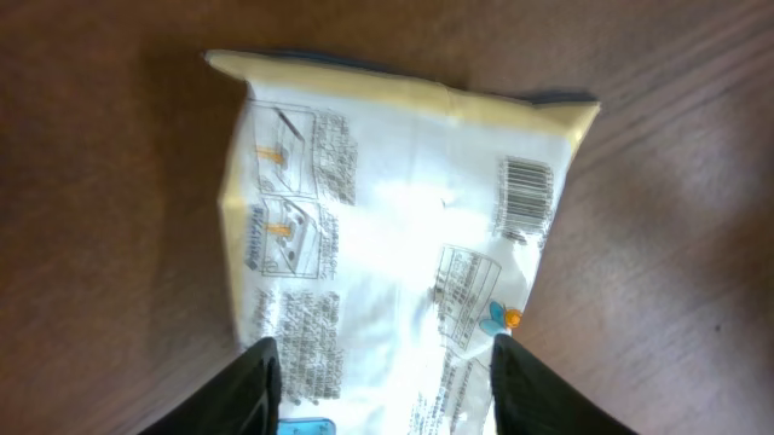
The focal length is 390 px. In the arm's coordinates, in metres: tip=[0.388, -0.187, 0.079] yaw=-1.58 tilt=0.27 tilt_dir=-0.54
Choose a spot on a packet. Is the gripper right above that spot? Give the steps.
Packet: at (387, 218)
Where the gripper would land: (370, 296)
Error right in the image ≈ 0.006 m
Error up in the image ≈ 0.026 m
Image right, in the arm's axes = (cos(yaw), sin(yaw)) = (cos(-1.58), sin(-1.58)) = (-0.009, -1.000)
Image up, in the arm's axes = (-sin(yaw), cos(yaw)) = (1.000, -0.009)
Move = error right × image right + error up × image up = 0.006 × (-0.009, -1.000) + 0.026 × (1.000, -0.009) = (0.026, -0.006) m
Goal = tip + move = (0.388, -0.187) + (0.026, -0.006) = (0.414, -0.193) m
Length of the move = √(0.026² + (-0.006)²) = 0.027 m
Lined up (within 0.02 m)? 0.027 ≥ 0.02, so no
